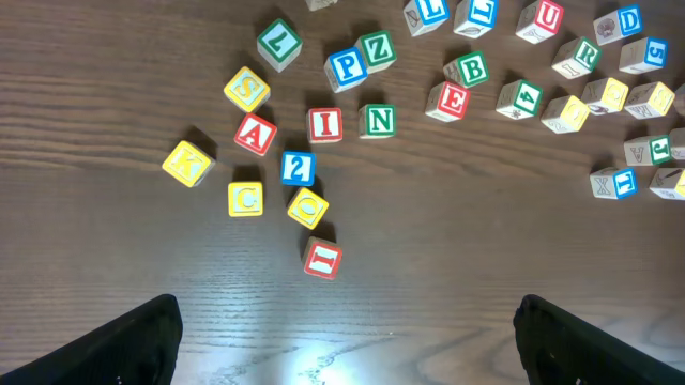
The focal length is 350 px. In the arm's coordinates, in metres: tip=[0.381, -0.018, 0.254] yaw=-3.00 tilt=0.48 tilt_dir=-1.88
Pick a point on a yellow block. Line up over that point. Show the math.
Yellow block: pixel (307, 208)
Going straight down, the gripper lands at: (286, 218)
Error right in the picture: about 0.018 m
Error up in the picture: about 0.013 m
Picture right, in the arm's axes = (cos(yaw), sin(yaw)) = (cos(-3.00), sin(-3.00)) = (-0.990, -0.141)
Picture up, in the arm's axes = (-sin(yaw), cos(yaw)) = (0.141, -0.990)
Move = error right * picture right + error up * picture up = 0.018 * (-0.990, -0.141) + 0.013 * (0.141, -0.990) = (-0.016, -0.015) m
New position = tip + move = (0.381, -0.018) + (-0.016, -0.015) = (0.365, -0.033) m
Length of the move = sqrt((-0.016)^2 + (-0.015)^2) = 0.022 m
Already lined up (within 0.02 m)? 0.022 >= 0.02, so no
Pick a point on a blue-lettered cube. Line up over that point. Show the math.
Blue-lettered cube: pixel (344, 67)
Going straight down, the gripper lands at: (286, 218)
Error right in the picture: about 0.050 m
Error up in the picture: about 0.143 m
Picture right, in the arm's axes = (cos(yaw), sin(yaw)) = (cos(-3.00), sin(-3.00)) = (-0.990, -0.141)
Picture up, in the arm's axes = (-sin(yaw), cos(yaw)) = (0.141, -0.990)
Move = error right * picture right + error up * picture up = 0.050 * (-0.990, -0.141) + 0.143 * (0.141, -0.990) = (-0.029, -0.149) m
New position = tip + move = (0.381, -0.018) + (-0.029, -0.149) = (0.352, -0.167) m
Length of the move = sqrt((-0.029)^2 + (-0.149)^2) = 0.152 m
Already lined up (within 0.02 m)? 0.152 >= 0.02, so no
